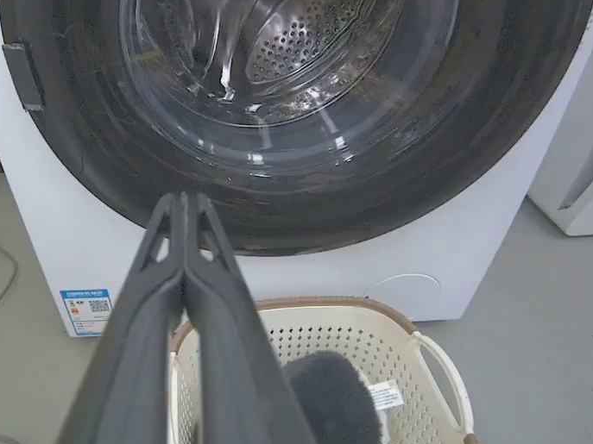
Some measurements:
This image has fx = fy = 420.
From where this photo was taken, how far away is point column 78, row 163?
[A] 38.0 centimeters
[B] 113.6 centimeters
[C] 65.7 centimeters

A

Please report the distance between the lens and point column 426, row 171.
[A] 68.7 centimeters
[B] 46.9 centimeters

B

When you look at this picture and think about how far things are from the camera, which would you say is nearer, point column 224, row 131 or point column 492, row 222?
[A] point column 492, row 222
[B] point column 224, row 131

B

Point column 341, row 90 and point column 426, row 171: distance?
[A] 24.8 centimeters
[B] 17.5 centimeters
[C] 12.3 centimeters

C

